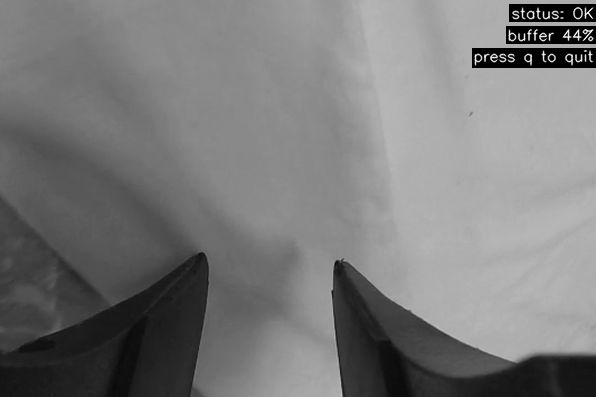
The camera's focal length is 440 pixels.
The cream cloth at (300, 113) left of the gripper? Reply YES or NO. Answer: NO
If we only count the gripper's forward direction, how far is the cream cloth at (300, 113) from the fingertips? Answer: About 45 mm
